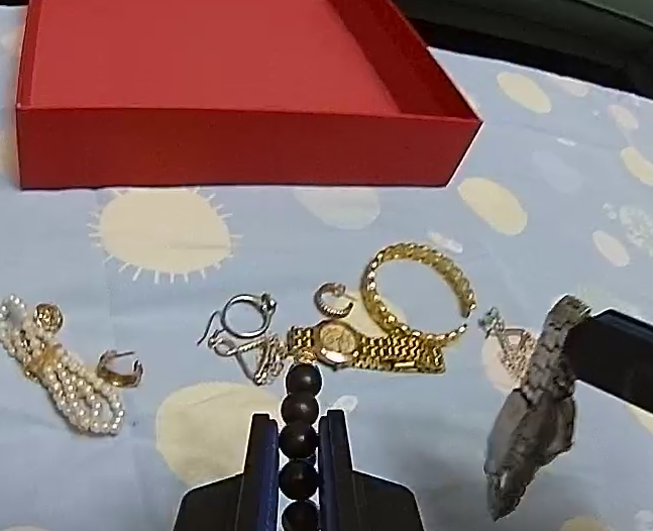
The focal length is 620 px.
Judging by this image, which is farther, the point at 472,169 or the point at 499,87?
the point at 499,87

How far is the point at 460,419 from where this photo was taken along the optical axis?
26.2 centimetres

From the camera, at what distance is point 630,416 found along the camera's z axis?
292 mm

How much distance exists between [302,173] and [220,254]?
0.069m

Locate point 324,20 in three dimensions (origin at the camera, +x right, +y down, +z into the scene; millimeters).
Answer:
(-1, -192, 465)

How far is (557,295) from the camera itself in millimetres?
335

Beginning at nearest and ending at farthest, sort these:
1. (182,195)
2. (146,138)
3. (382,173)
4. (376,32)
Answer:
(146,138) < (182,195) < (382,173) < (376,32)

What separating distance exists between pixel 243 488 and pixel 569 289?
11.55 inches

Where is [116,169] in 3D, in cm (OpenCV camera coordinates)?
(-9.8, -4.6, 28.1)

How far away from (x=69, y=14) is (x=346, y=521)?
15.87 inches

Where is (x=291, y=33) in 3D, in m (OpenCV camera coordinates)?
(-0.025, -0.169, 0.436)

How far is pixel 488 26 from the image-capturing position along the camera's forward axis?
3.628 feet

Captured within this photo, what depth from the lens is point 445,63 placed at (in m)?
0.479

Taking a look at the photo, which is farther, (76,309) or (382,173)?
(382,173)

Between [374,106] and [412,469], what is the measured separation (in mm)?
246

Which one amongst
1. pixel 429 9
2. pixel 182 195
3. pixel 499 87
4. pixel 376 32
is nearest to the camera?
pixel 182 195

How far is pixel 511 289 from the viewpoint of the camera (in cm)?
32.6

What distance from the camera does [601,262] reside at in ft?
1.211

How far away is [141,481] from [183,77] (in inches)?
9.90

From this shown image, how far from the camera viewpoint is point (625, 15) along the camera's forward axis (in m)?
1.096

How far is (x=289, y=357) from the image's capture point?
25.8 cm

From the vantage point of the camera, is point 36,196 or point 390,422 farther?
point 36,196

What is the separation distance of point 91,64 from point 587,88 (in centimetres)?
44.0
